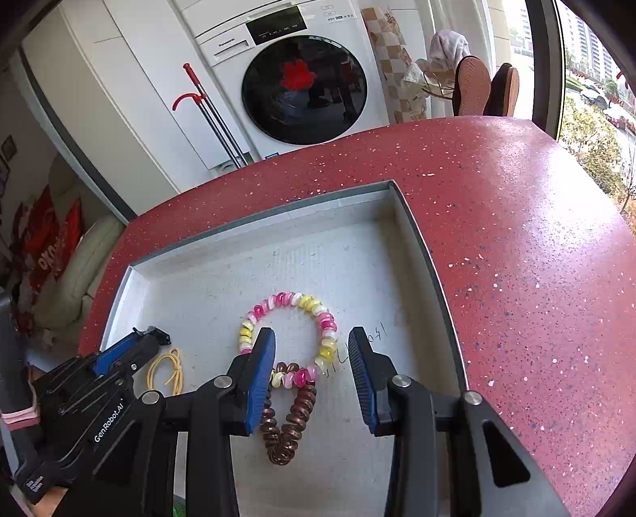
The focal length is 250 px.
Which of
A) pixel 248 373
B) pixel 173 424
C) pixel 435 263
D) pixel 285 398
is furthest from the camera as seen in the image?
pixel 435 263

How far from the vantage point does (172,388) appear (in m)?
0.150

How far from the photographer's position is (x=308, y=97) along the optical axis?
828mm

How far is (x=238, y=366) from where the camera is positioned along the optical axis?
86mm

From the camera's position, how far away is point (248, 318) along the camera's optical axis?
6.45 inches

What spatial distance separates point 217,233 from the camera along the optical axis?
0.665 feet

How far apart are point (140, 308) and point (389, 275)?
259 mm

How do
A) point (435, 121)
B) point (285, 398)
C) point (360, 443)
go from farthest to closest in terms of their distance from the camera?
point (435, 121), point (285, 398), point (360, 443)

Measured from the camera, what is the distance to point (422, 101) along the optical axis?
2.133ft

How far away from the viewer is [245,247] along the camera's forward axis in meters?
0.213

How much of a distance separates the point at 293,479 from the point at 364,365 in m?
0.089

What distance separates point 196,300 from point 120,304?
0.104m

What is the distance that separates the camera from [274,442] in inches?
4.14

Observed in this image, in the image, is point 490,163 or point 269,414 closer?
point 269,414

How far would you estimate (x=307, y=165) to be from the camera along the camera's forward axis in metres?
0.284

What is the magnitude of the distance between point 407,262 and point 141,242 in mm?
384

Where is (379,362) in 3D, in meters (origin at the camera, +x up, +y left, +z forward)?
(-0.040, -0.024, 0.088)

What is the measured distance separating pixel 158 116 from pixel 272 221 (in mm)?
966

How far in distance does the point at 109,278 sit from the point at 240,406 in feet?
1.329

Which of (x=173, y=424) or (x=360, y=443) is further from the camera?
(x=360, y=443)

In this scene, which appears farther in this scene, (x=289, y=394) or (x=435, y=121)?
(x=435, y=121)

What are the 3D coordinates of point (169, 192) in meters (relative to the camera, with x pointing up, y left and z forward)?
(0.258, 0.559, 0.792)

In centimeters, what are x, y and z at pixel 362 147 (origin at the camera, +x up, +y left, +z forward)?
(13.5, -5.4, 27.6)
